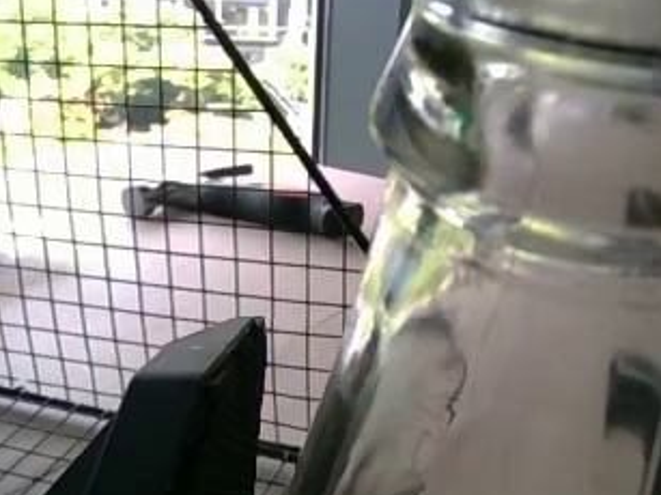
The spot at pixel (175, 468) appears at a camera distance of 6.9 cm.
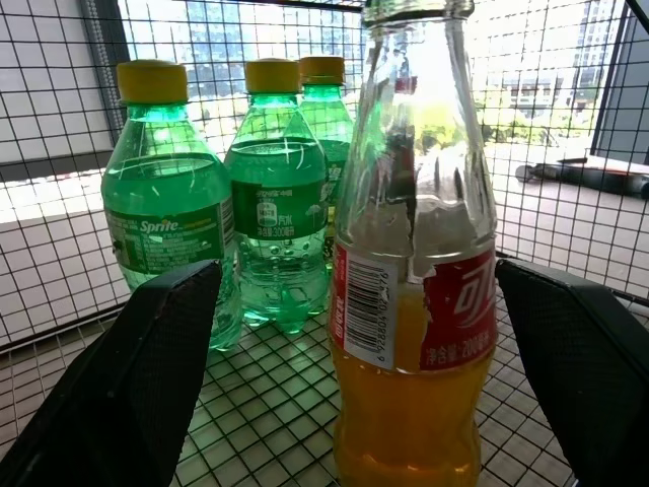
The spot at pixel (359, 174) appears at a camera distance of 11.2 cm.
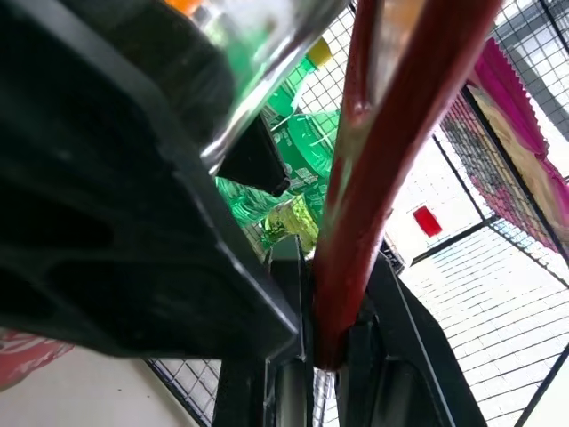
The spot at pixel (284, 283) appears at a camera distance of 6.6 cm.
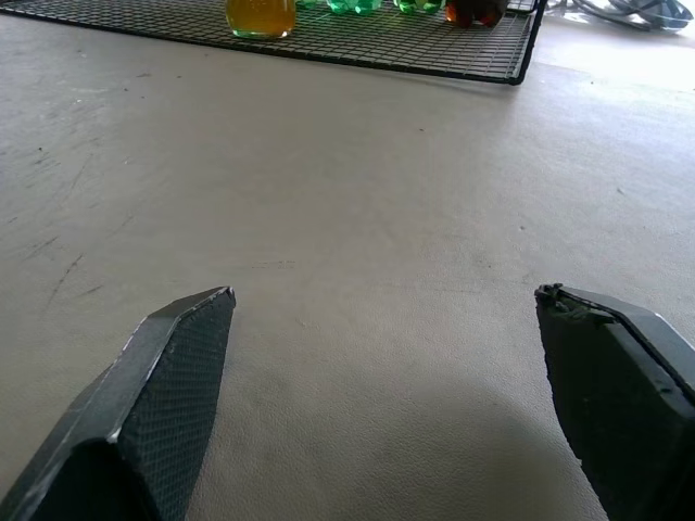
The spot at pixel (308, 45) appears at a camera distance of 30.7 cm.
